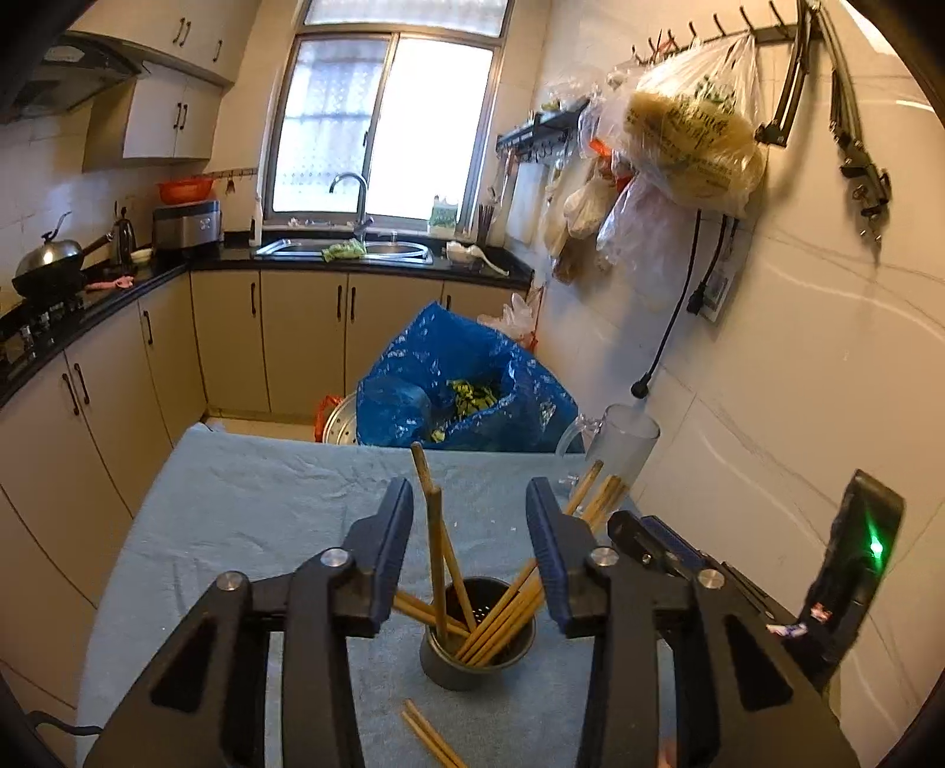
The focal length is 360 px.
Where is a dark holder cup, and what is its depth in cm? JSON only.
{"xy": [484, 590], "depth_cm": 26.2}
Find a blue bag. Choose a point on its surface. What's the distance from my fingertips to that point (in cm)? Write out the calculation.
Where the fingertips would meet: at (469, 489), depth ≈ 13.1 cm
Blue bag: at (405, 398), depth ≈ 73.4 cm
Ahead = object depth − fingertip depth = 73.4 − 13.1 = 60.3 cm
Right of the fingertips ≈ -13.2 cm
Down from the fingertips ≈ -2.6 cm
Total distance = √(ahead² + right² + down²) = √(60.3² + (-13.2)² + (-2.6)²) = 61.8 cm
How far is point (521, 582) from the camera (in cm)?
25.2
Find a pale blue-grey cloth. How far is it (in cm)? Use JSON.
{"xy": [234, 502], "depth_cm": 37.1}
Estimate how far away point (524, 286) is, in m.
1.381
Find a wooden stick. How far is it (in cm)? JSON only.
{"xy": [589, 478], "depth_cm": 25.7}
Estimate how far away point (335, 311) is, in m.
1.326
